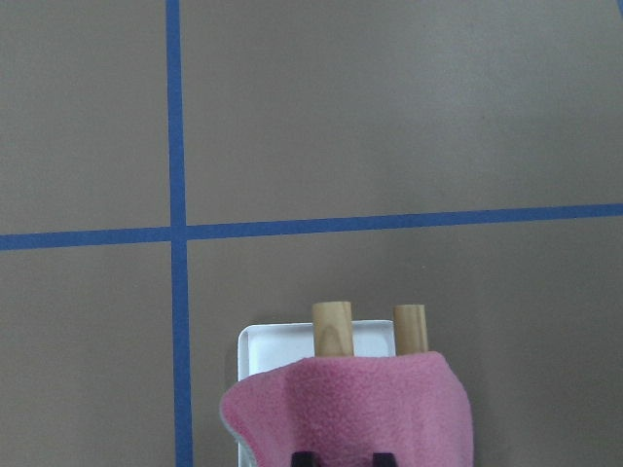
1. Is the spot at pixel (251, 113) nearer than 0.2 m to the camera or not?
No
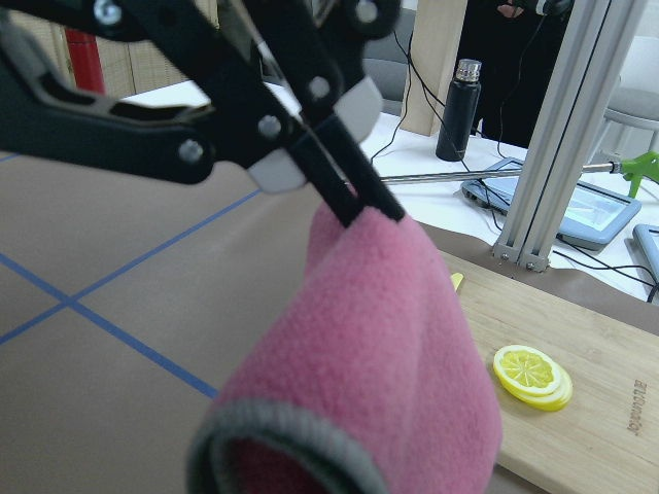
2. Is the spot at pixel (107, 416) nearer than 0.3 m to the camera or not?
No
